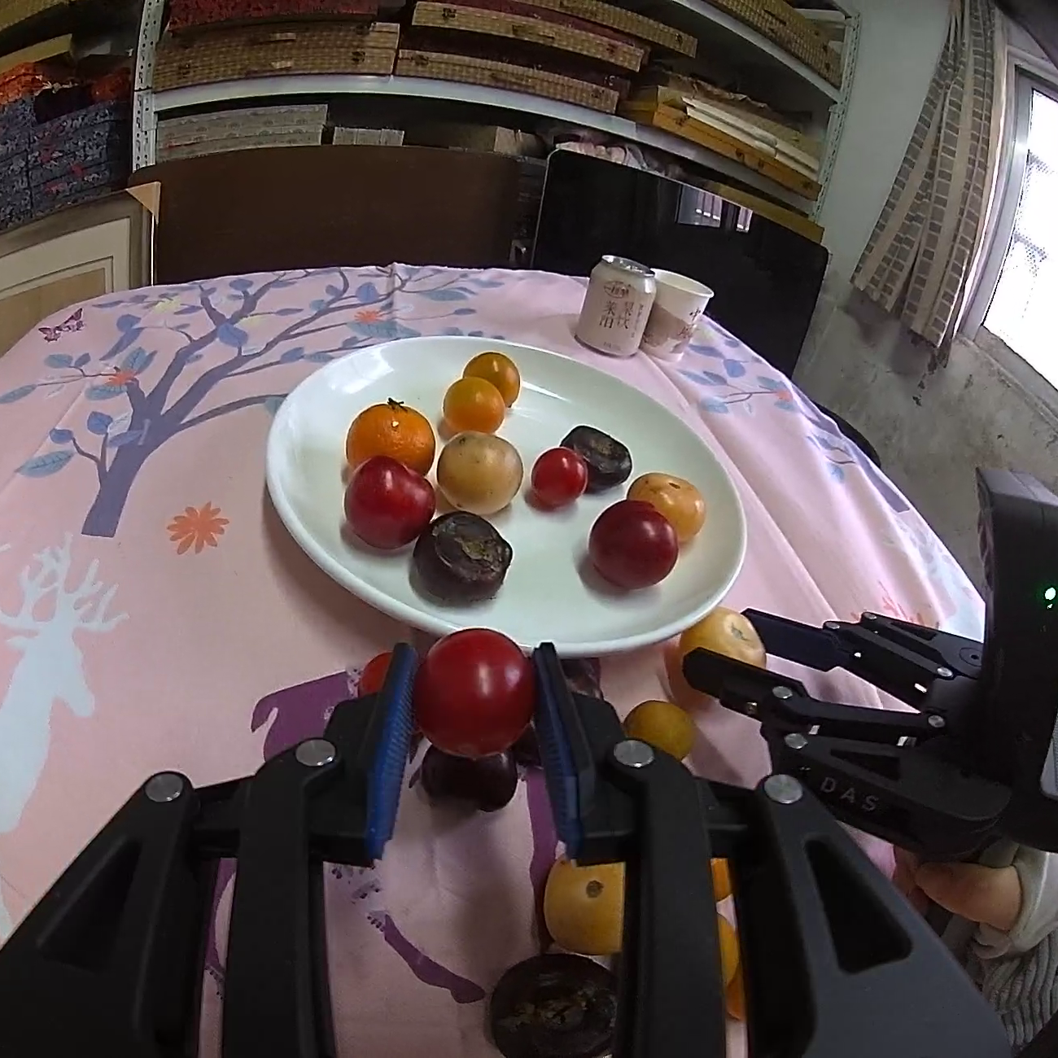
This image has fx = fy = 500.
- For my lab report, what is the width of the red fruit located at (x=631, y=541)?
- About 4.0 centimeters
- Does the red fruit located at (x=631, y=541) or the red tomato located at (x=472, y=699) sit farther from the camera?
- The red fruit
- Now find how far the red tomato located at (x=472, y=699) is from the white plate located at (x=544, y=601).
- About 12.4 centimeters
